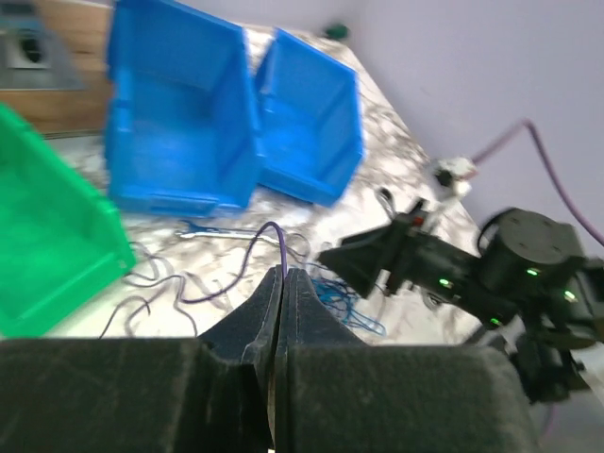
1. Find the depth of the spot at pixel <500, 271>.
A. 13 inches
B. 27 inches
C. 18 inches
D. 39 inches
A. 13 inches
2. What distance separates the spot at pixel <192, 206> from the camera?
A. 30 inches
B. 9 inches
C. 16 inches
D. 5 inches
C. 16 inches
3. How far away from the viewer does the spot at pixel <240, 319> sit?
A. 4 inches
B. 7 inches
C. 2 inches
A. 4 inches
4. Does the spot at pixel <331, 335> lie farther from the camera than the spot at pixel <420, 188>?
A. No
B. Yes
A. No
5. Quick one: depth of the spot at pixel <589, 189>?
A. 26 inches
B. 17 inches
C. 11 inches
A. 26 inches
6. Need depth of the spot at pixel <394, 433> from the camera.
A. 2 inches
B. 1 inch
B. 1 inch
